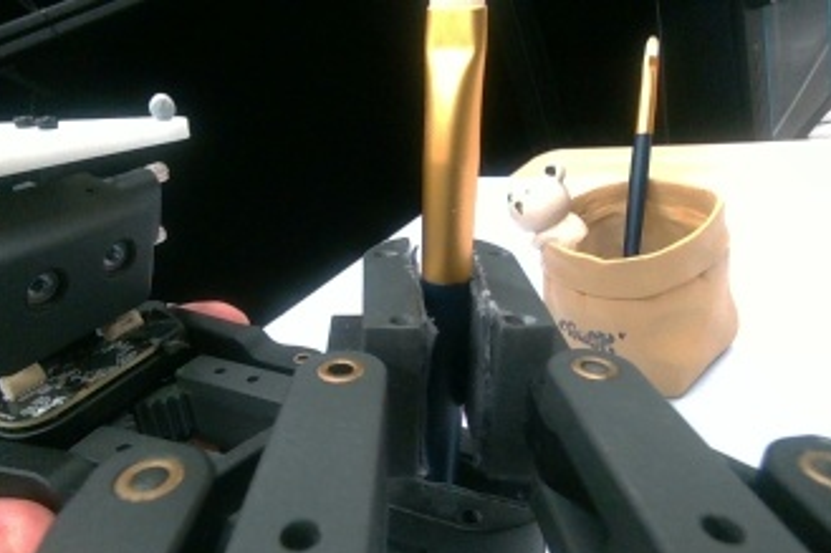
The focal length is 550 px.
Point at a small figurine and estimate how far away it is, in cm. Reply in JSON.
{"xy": [539, 200], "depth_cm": 23.3}
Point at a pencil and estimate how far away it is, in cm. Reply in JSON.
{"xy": [647, 94], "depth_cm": 24.6}
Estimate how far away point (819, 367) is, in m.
0.226
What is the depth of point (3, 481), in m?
0.099
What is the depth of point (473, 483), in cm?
9.8
